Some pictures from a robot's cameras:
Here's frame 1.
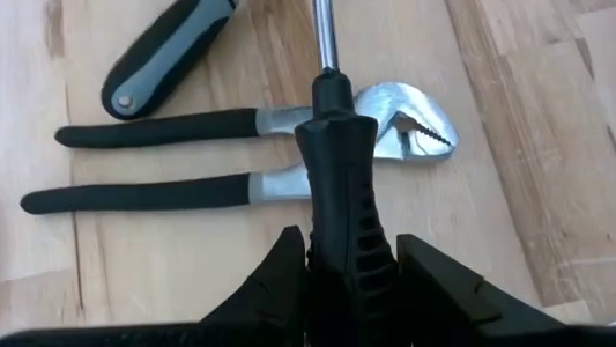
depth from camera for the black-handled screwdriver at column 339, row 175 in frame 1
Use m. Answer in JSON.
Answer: {"answer_m": 0.090}
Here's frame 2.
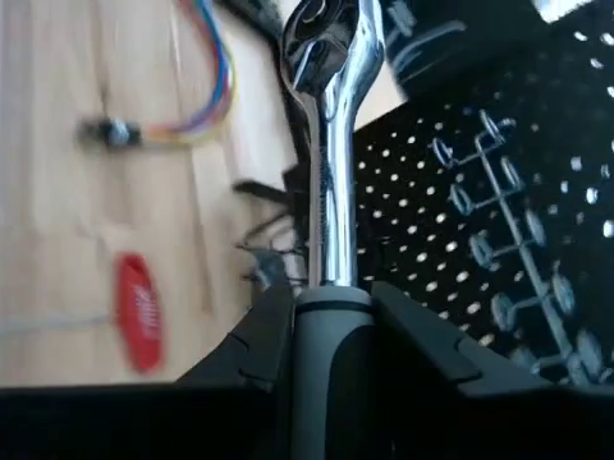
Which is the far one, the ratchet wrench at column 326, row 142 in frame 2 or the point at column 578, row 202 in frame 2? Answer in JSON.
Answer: {"answer": "point at column 578, row 202 in frame 2"}
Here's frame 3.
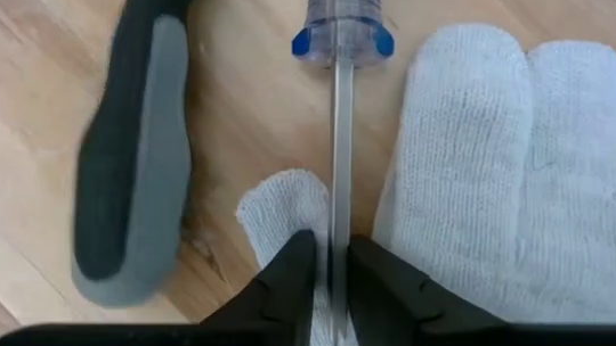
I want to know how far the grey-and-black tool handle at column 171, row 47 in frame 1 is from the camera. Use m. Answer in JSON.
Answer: {"answer_m": 0.183}
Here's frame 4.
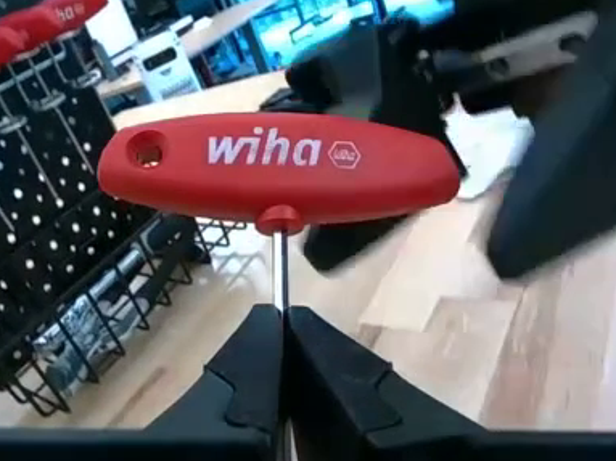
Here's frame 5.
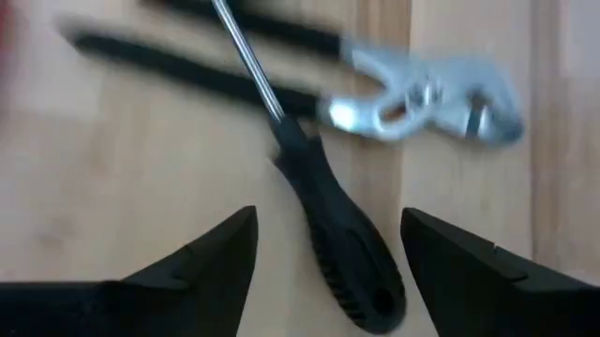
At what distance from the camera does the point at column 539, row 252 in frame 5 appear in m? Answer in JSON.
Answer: {"answer_m": 0.147}
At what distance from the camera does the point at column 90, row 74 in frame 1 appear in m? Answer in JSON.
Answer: {"answer_m": 0.202}
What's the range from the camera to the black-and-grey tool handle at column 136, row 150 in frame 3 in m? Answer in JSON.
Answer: {"answer_m": 0.089}
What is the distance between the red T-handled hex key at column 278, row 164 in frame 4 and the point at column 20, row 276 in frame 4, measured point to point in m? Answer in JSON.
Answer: {"answer_m": 0.355}
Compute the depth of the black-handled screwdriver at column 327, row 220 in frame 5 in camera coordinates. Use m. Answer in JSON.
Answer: {"answer_m": 0.116}
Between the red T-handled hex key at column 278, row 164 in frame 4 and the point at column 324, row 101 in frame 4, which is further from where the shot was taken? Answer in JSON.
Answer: {"answer": "point at column 324, row 101 in frame 4"}
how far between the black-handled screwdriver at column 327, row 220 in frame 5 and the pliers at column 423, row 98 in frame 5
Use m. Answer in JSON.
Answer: {"answer_m": 0.073}
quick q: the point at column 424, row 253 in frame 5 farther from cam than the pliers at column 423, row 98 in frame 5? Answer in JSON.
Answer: {"answer": false}
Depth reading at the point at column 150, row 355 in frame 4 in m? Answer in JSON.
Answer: {"answer_m": 0.381}
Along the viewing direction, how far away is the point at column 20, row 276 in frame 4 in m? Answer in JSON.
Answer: {"answer_m": 0.382}
